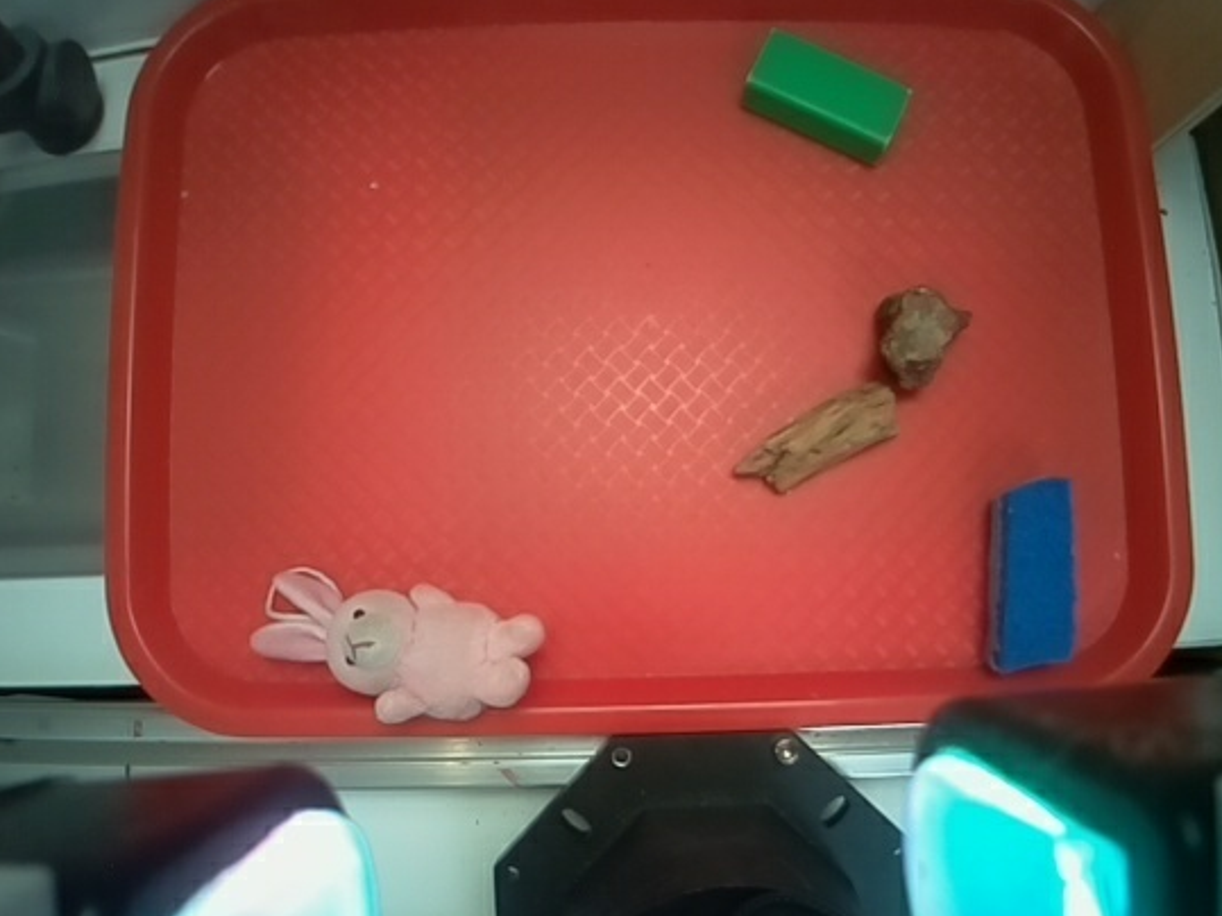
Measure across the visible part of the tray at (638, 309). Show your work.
Real size: about 40.9 cm
Edge pixels: (112, 363), (1173, 363)
Size in pixels = 1173 - 112 = 1061 px
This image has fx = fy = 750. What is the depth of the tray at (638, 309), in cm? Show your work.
Distance from the camera = focal length * real size / size in pixels = 750 * 40.9 / 1061 = 28.9 cm
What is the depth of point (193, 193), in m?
0.294
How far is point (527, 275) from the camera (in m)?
0.292
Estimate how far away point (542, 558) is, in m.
0.285
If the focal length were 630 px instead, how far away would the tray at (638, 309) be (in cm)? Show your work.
Distance from the camera = focal length * real size / size in pixels = 630 * 40.9 / 1061 = 24.3 cm
